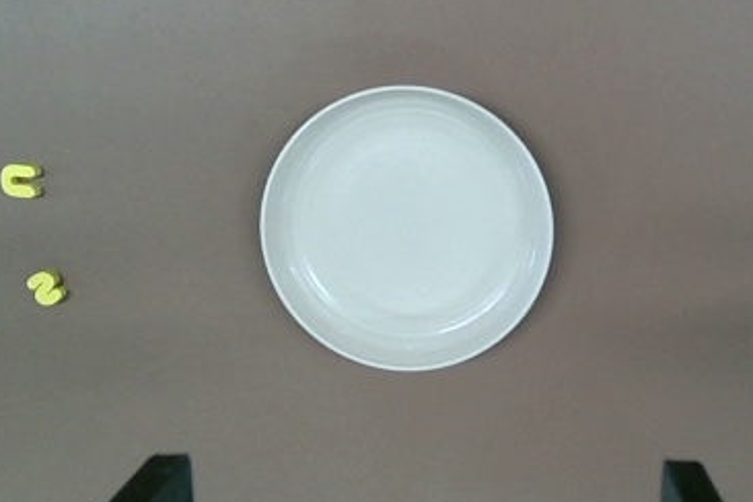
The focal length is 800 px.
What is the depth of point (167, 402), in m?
0.590
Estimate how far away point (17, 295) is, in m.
0.578
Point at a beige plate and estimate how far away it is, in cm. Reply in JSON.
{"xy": [410, 227], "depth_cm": 55.8}
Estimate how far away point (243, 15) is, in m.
0.540
